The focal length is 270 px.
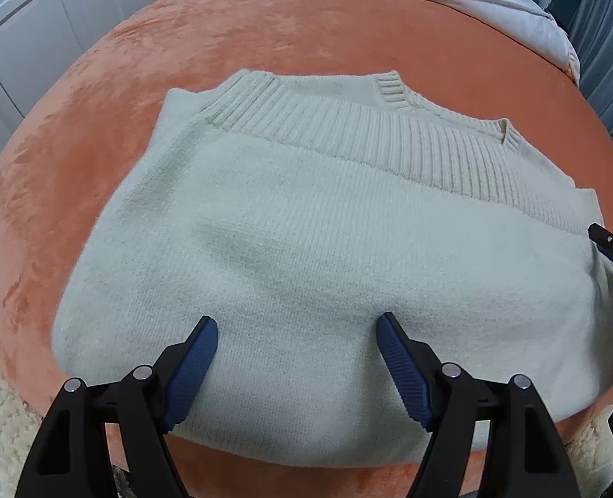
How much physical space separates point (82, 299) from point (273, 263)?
11.0cm

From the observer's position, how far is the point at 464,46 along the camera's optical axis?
0.359 metres

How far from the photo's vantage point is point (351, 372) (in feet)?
0.383

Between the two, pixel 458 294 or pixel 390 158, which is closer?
pixel 458 294

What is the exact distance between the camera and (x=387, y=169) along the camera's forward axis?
165 mm

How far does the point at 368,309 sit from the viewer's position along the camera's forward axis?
0.125 metres

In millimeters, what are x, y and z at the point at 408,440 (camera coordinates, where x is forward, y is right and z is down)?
(104, 53, 97)

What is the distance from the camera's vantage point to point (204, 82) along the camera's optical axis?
22.0 centimetres

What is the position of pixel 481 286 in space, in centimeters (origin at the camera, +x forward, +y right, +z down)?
(12.9, 10.0, 2.2)

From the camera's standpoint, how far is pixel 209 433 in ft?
0.331

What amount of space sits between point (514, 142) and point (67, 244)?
1.379ft

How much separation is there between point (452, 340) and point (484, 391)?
0.057 meters

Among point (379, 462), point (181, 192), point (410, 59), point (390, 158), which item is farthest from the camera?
point (410, 59)

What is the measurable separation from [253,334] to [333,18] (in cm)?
46.7

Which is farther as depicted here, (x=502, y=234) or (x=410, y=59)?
(x=410, y=59)

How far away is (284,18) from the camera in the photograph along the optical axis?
0.303m

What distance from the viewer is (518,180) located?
0.580 feet

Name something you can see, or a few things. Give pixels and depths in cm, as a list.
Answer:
- cream sweater (296, 246): 13.1 cm
- orange bed (296, 27): 28.9 cm
